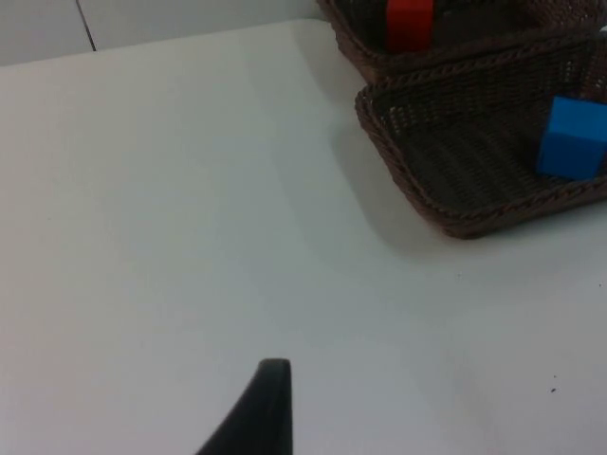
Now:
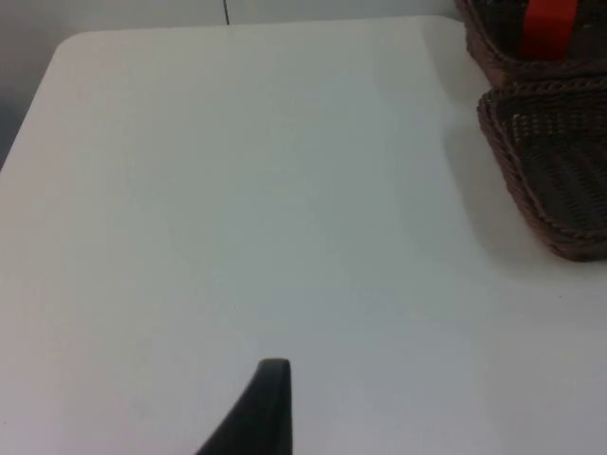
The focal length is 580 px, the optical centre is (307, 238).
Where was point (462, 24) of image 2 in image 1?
[329, 24]
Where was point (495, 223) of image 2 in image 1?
[389, 215]
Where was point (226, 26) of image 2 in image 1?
[91, 53]
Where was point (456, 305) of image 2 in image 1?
[364, 302]
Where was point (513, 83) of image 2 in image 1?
[386, 78]
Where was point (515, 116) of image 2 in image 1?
[392, 109]
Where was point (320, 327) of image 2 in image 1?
[232, 350]
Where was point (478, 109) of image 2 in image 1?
[356, 107]
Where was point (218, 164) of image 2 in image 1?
[102, 197]
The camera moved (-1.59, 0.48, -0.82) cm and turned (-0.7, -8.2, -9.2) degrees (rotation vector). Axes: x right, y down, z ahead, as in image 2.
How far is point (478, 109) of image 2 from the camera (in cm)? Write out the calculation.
In image 1: (356, 107)
Lens distortion: small
Without the rotation = (356, 107) rotated by (0.7, 8.2, 9.2) degrees = (463, 113)
Parallax in x = 463 - 478 = -15 px
Pixels from centre = 463 - 307 = 156 px
Depth = (focal length * move right - pixels from centre * move ahead) / parallax = (580 * (-1.59) - 156 * (-0.82)) / (-15) = (-922.2 - (-127.92)) / (-15) = -794.28 / (-15) = 53.0 cm
